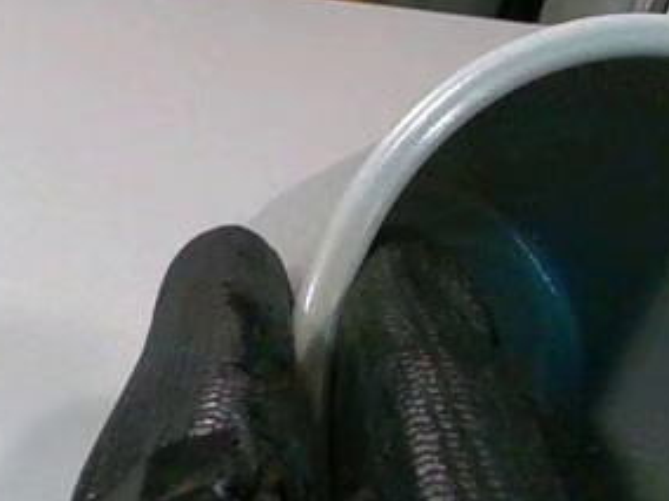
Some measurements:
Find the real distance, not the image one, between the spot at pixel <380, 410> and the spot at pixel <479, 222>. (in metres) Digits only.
0.082
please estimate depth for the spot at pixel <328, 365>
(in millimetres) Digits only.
81
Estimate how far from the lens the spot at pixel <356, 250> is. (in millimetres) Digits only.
85
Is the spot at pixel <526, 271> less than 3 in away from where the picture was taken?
nope
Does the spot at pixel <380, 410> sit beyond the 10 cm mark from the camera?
nope
